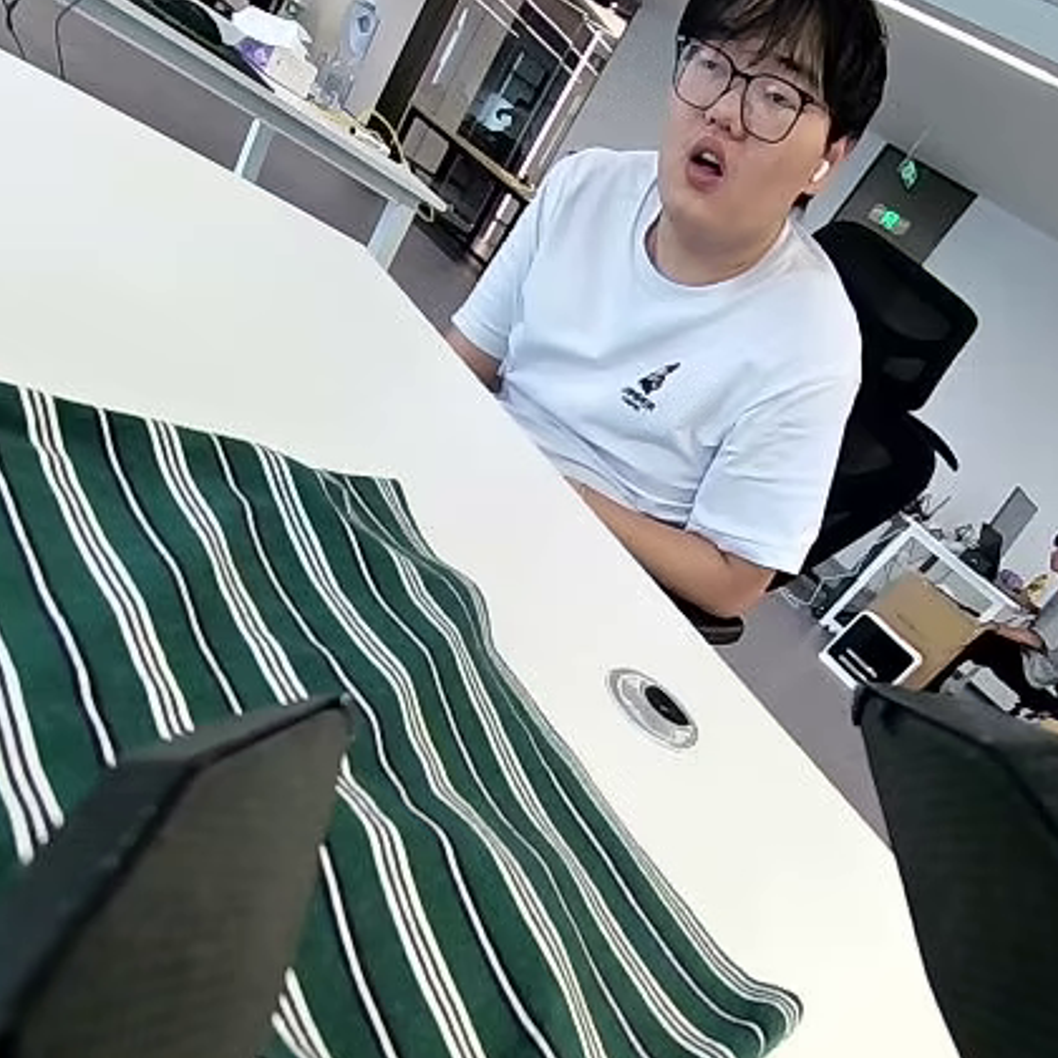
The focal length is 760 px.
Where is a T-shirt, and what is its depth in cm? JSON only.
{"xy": [696, 401], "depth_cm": 82.8}
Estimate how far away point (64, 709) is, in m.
0.18
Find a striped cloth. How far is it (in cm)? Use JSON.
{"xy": [69, 583], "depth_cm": 21.8}
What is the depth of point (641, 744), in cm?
35.9
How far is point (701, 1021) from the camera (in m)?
0.24
